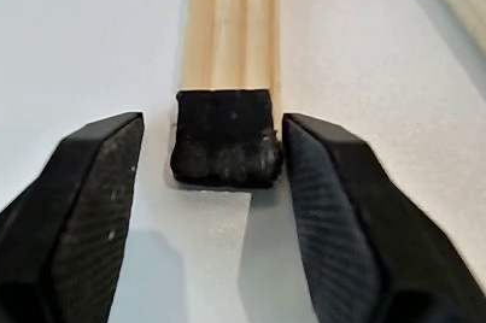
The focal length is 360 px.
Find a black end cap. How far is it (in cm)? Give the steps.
Location: (226, 140)
Edges: (175, 139), (276, 139)
Span in the image = 276 - 175 = 101 px
Real span ≈ 2.6 cm
Distance from the camera = focal length × real span / span in the image = 360 × 2.6 / 101 = 9.3 cm
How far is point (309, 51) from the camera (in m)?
0.117
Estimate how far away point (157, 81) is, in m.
0.116
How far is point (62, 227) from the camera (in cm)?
5.8
